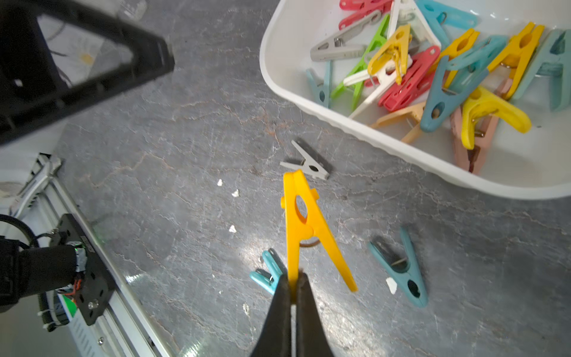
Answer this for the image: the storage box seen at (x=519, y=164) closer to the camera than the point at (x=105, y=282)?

yes

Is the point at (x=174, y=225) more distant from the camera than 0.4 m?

no

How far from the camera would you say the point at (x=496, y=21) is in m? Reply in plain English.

About 0.173 m.

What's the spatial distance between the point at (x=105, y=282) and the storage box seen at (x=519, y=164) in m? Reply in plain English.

Best guess: 0.508 m.

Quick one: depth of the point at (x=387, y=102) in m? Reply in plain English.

Roughly 0.189 m from the viewpoint.

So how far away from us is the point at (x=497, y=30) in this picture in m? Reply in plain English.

Looks like 0.172 m.

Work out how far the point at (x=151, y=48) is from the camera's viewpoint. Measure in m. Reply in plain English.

Estimated at 0.093 m.

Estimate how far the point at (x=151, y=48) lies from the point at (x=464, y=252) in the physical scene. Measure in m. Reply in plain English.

It comes to 0.245 m.

